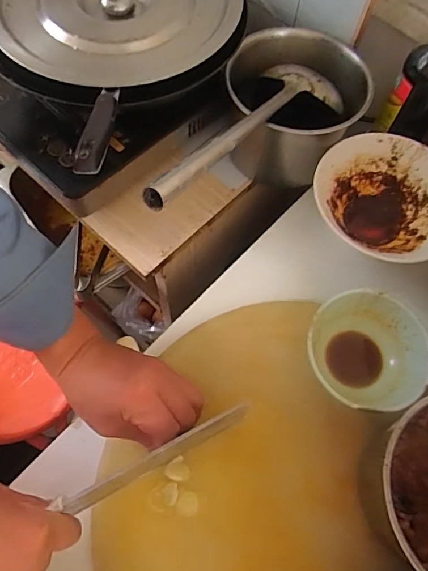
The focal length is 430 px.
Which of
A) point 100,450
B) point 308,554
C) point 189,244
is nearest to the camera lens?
point 308,554

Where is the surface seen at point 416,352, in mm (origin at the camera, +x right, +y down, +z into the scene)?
(200, 66, 421)

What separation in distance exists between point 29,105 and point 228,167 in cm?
25.8

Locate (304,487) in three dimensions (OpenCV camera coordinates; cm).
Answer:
(8.8, 19.6, 41.7)

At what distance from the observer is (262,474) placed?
427 mm

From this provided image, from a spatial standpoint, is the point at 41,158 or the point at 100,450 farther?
the point at 41,158

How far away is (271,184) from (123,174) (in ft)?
0.64

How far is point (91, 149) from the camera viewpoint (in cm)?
35.0

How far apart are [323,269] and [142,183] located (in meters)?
0.26

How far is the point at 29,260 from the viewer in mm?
354

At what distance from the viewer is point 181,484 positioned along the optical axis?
0.41 meters

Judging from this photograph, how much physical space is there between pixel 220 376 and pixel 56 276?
0.20 meters

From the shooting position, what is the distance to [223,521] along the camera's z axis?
0.40 metres

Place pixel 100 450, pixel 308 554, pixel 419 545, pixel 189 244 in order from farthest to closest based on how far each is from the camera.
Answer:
pixel 189 244 → pixel 100 450 → pixel 308 554 → pixel 419 545

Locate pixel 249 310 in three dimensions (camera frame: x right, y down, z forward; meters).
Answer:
(0.039, 0.027, 0.477)

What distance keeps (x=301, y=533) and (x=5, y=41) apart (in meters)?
0.57

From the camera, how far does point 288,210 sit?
55.0 centimetres

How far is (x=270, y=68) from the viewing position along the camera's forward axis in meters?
0.52

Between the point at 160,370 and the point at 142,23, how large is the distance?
0.38 metres

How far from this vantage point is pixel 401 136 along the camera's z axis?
0.51 metres

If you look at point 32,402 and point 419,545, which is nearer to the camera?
point 419,545

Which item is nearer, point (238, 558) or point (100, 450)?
point (238, 558)

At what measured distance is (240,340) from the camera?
0.47 m
